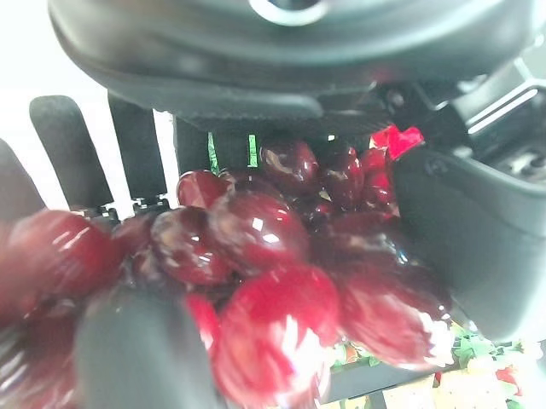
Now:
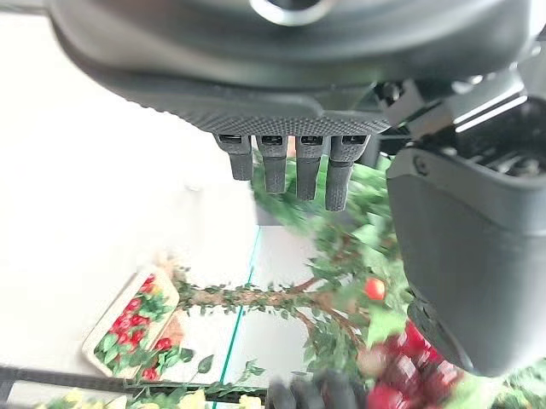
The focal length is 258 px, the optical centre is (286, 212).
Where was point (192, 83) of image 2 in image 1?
on the gripper
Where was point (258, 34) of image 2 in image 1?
on the gripper
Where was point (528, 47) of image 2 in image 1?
on the gripper
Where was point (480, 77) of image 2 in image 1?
on the gripper
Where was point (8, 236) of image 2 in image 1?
out of view
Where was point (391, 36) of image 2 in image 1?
on the gripper
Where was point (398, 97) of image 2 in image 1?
on the gripper
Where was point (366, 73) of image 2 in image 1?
on the gripper
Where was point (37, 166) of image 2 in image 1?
out of view
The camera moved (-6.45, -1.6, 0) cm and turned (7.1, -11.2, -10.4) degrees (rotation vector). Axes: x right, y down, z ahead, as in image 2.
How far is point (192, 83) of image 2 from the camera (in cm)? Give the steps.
In image 1: it moves with the camera, so can't triangulate
Depth ≈ 5.2 cm
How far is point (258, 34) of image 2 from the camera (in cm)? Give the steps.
In image 1: it moves with the camera, so can't triangulate
Depth ≈ 4.3 cm
